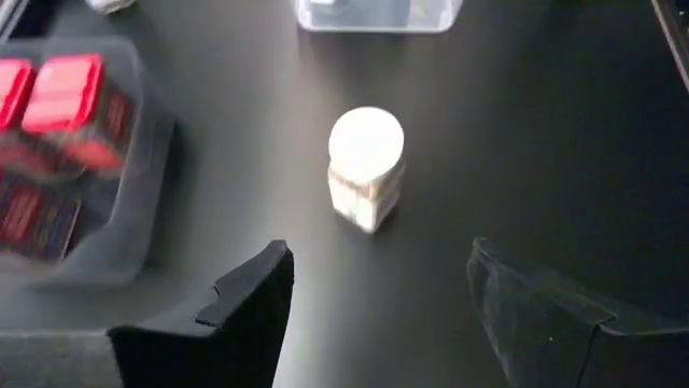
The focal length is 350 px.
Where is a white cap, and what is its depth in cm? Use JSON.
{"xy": [367, 135], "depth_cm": 21.4}
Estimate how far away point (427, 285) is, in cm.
28.7
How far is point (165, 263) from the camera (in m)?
0.30
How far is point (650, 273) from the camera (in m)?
0.28
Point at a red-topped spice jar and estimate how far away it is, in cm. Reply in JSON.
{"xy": [78, 116], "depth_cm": 25.5}
